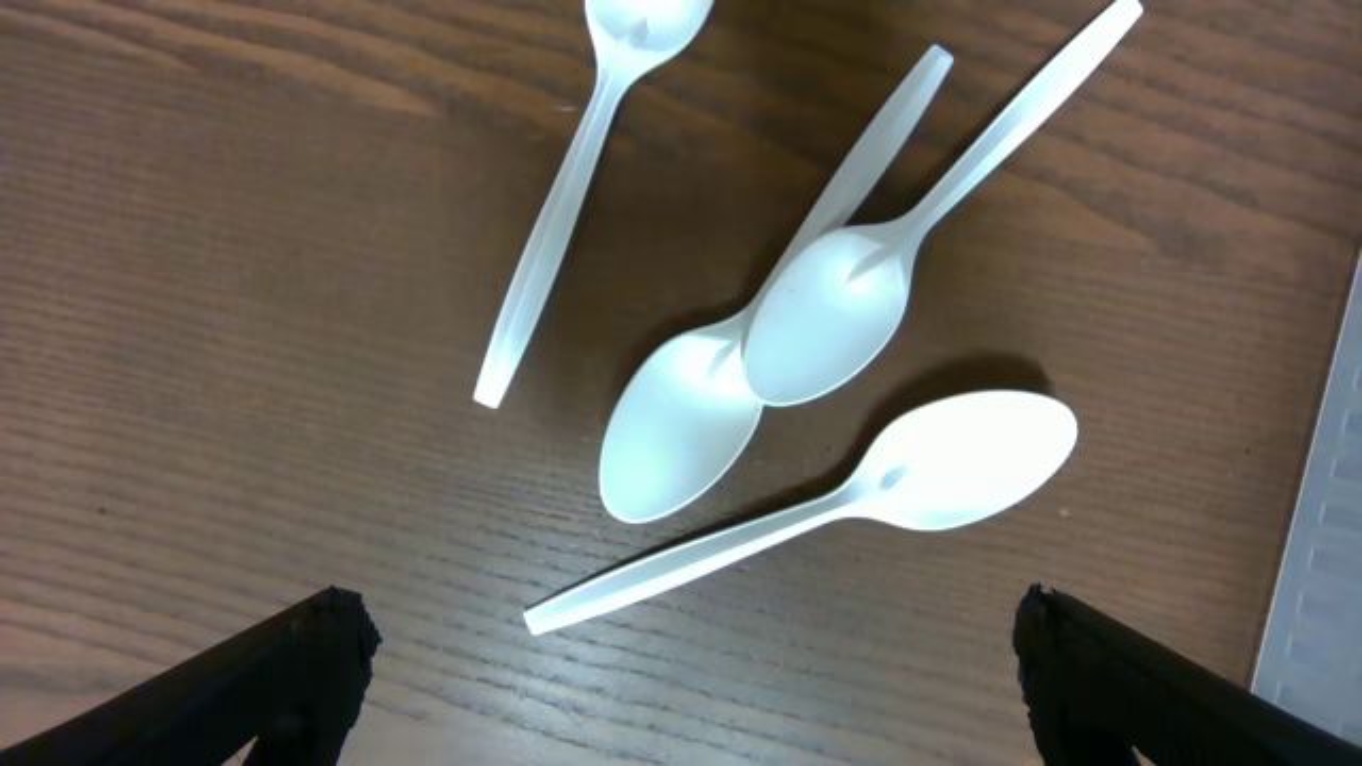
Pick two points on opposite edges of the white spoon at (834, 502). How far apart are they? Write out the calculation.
True size ~ 15.8 cm
Endpoints: (555, 595), (1076, 422)
Apparent size = sqrt((1076 - 555)**2 + (595 - 422)**2) = 549 px
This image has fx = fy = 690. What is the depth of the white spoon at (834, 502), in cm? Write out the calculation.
Distance from the camera = focal length * true size / apparent size = 690 * 15.8 / 549 = 19.9 cm
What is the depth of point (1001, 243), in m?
0.208
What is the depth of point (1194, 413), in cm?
21.0
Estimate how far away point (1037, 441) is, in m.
0.193
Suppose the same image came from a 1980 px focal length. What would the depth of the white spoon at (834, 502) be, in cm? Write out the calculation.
Distance from the camera = focal length * true size / apparent size = 1980 * 15.8 / 549 = 57.0 cm
